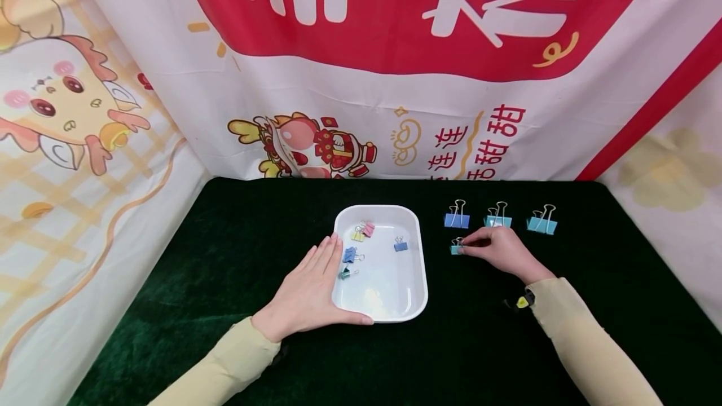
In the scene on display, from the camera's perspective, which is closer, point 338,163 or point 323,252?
point 323,252

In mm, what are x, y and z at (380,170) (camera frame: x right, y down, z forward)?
(36, -90, 686)

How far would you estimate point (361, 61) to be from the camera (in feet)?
1.510

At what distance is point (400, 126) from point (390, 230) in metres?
0.247

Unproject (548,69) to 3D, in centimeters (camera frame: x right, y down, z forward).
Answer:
(31.5, -25.6, 47.0)

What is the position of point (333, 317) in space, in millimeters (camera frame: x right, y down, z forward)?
(-47, 182, 388)

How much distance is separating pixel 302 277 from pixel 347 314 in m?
0.095

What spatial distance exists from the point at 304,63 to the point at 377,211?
34.4 centimetres

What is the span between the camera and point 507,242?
0.469 metres

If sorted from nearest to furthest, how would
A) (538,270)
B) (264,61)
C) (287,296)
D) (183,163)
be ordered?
(287,296) → (538,270) → (264,61) → (183,163)

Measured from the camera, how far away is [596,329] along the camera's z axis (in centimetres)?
36.3

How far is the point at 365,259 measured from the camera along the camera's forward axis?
1.799 ft

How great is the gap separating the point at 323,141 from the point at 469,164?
0.354 meters

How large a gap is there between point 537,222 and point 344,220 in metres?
0.415

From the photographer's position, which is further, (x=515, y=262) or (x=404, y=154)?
(x=404, y=154)

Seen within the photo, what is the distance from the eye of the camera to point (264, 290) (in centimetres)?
50.9

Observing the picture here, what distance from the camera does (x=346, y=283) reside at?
1.660ft

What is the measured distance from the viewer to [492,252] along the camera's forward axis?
18.88 inches

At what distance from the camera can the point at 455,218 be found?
23.30 inches

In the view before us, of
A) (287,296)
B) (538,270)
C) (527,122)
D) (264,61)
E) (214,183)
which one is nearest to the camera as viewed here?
(287,296)

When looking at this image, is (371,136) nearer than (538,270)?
No

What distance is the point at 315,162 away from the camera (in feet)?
2.192

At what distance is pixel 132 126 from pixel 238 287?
1.241 ft
